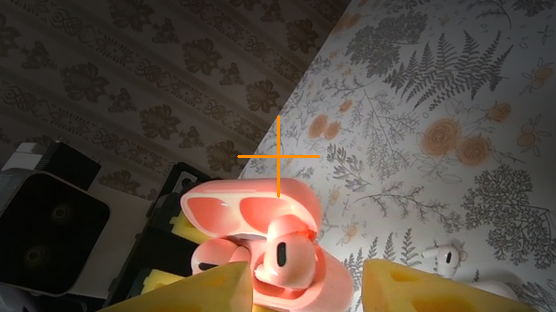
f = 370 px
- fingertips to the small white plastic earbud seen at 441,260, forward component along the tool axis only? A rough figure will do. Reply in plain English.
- The remaining forward travel before the fingers are even with the small white plastic earbud seen at 441,260 is 0.14m.
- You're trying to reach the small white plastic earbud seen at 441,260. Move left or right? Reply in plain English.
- In this image, the small white plastic earbud seen at 441,260 sits on the gripper's right.
